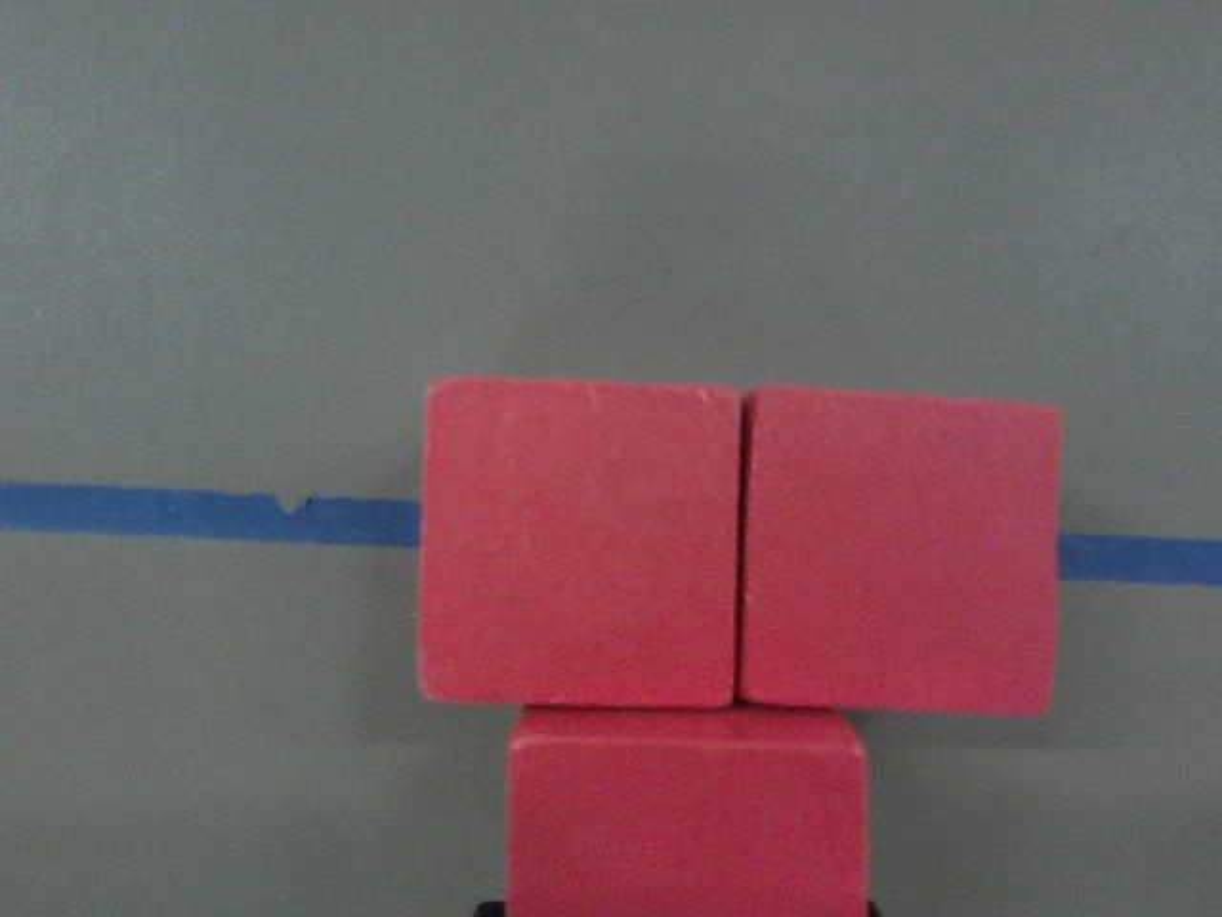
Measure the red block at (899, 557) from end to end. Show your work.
Actual size ≈ 5.0 cm
Edges: (896, 709), (904, 396)
Size in pixels = √((904 - 896)² + (709 - 396)²) = 313 px
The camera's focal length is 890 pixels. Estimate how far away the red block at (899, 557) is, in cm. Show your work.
Depth = focal length · actual size / size in pixels = 890 · 5.0 / 313 = 14.2 cm
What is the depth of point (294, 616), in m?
0.185
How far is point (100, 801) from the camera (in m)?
0.182
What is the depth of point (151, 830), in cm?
18.2
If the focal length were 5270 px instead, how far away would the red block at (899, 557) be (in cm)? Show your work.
Depth = focal length · actual size / size in pixels = 5270 · 5.0 / 313 = 84.2 cm
